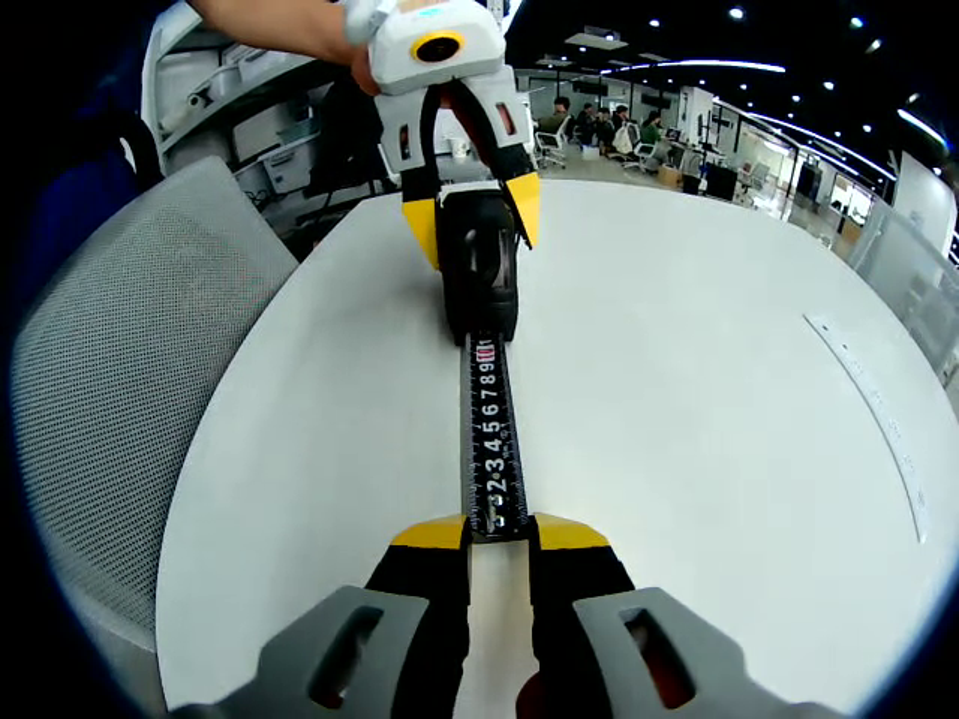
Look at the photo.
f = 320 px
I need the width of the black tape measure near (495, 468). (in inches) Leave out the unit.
1.0
